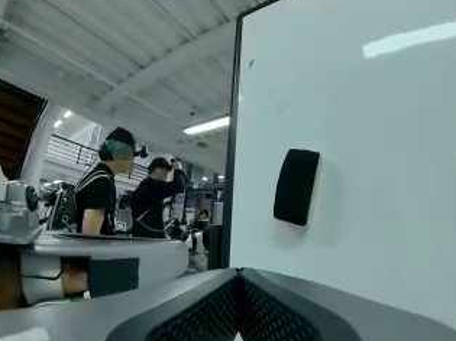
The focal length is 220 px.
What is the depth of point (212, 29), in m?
1.741
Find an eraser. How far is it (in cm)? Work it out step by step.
Location: (294, 187)
Endpoints: (288, 222), (302, 148)
Span in the image = √((302 - 288)² + (222 - 148)²) = 75 px
Real span ≈ 11.0 cm
Distance = focal length × real span / span in the image = 220 × 11.0 / 75 = 32.3 cm
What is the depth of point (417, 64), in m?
0.256
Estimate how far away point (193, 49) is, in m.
1.864
